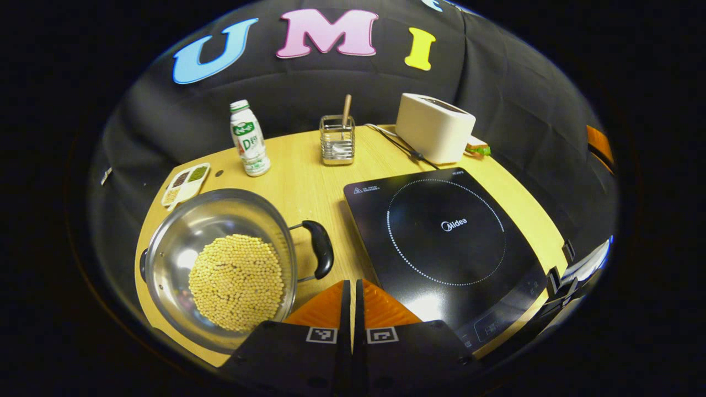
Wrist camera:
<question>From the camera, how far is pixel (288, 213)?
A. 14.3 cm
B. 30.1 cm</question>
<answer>B</answer>
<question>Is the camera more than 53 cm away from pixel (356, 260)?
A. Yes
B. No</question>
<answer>B</answer>
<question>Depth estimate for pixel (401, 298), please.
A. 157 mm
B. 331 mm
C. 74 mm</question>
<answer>A</answer>
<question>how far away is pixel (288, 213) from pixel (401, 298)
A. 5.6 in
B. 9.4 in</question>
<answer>B</answer>
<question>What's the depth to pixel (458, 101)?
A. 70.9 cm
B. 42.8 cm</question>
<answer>A</answer>
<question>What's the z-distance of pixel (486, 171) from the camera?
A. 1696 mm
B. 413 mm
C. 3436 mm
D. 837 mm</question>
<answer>B</answer>
